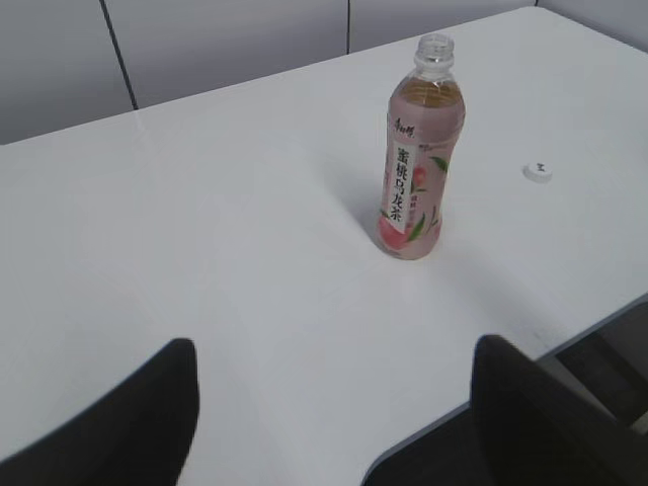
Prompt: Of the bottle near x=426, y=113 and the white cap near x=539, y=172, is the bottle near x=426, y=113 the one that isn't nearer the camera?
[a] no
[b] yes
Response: a

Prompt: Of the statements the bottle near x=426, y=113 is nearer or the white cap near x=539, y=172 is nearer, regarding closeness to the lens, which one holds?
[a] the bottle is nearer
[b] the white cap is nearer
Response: a

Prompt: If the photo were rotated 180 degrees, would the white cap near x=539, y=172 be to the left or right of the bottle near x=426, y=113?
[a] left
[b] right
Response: a

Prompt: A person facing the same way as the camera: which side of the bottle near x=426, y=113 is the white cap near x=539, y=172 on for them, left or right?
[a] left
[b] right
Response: b

